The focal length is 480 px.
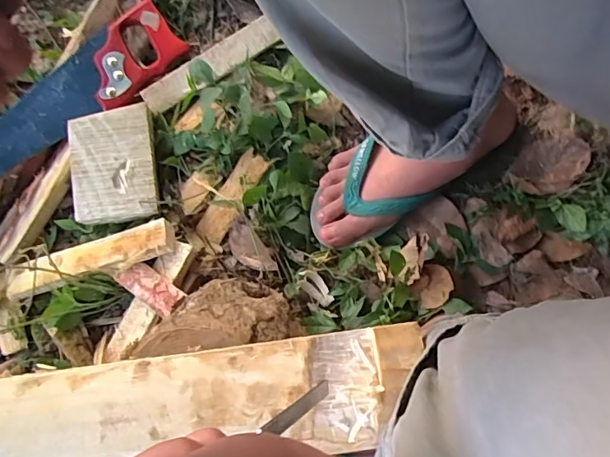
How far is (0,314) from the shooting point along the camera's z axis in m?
0.57

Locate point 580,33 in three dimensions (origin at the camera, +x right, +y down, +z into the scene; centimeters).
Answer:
(16.5, -11.7, 29.0)

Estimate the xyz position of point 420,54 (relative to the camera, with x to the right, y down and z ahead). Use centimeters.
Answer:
(7.9, -11.9, 33.2)

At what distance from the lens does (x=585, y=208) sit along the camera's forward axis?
50.0cm

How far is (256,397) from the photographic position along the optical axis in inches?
14.17

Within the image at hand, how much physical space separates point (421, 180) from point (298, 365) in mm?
249

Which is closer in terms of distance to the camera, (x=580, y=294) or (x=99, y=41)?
(x=580, y=294)

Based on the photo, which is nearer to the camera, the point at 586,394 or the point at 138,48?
the point at 586,394

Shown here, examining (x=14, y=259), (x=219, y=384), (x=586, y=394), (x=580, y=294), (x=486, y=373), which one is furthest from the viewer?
(x=14, y=259)

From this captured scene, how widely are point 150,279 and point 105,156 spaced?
15.5cm

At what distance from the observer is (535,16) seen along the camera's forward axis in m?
0.28

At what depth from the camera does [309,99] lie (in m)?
0.56

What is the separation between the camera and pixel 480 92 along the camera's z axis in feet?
1.35

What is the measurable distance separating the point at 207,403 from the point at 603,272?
16.20 inches

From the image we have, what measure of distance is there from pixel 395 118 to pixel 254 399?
243 mm

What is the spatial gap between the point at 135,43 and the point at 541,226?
0.56m

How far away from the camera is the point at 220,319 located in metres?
0.42

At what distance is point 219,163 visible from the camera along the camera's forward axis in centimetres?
57.7

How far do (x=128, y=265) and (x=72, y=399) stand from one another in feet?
0.68

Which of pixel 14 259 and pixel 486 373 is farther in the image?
pixel 14 259

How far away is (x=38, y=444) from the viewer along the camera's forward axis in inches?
14.04

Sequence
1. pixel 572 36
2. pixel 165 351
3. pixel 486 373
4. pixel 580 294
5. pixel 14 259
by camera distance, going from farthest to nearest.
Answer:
pixel 14 259 > pixel 580 294 > pixel 165 351 > pixel 572 36 > pixel 486 373

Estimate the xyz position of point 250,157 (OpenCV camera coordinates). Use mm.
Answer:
(-65, -85, 577)
